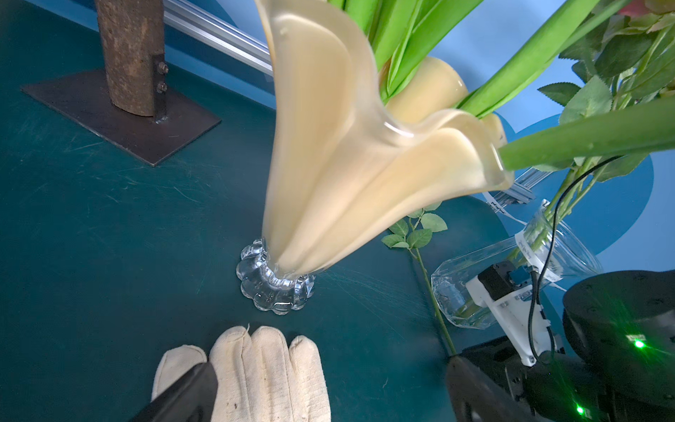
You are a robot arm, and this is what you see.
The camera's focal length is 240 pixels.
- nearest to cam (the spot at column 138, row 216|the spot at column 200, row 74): The spot at column 138, row 216.
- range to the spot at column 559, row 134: 97 mm.
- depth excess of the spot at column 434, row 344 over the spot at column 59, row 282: 142 mm.
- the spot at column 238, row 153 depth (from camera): 341 mm.
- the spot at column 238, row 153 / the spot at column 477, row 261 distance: 364 mm.
